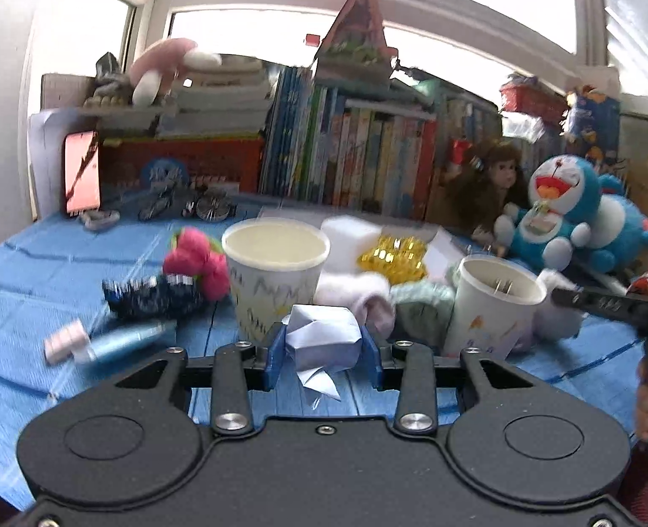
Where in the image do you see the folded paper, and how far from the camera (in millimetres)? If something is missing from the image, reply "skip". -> 323,339, 131 mm
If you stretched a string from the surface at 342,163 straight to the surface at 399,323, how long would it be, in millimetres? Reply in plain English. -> My estimate is 454 mm.
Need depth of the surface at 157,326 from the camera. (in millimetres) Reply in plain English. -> Close to 214 mm.
